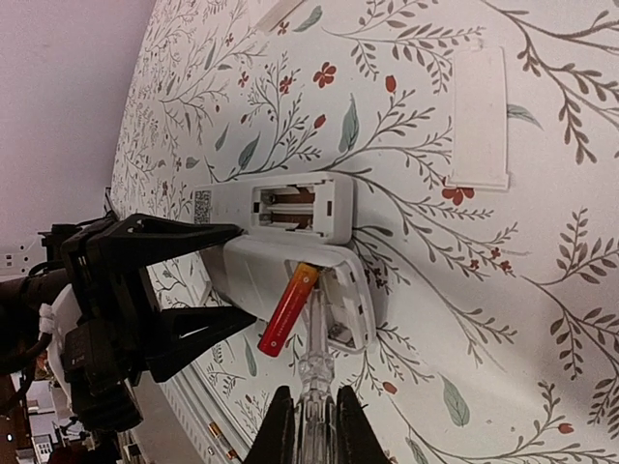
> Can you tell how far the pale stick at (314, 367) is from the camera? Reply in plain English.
It's about 3.6 inches away.
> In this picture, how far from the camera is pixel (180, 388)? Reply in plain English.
About 13.1 inches from the camera.
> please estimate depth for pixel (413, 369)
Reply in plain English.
5.5 inches.
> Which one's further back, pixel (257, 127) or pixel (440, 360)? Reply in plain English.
Farther: pixel (257, 127)
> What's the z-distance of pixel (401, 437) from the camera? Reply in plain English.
It's 5.6 inches away.
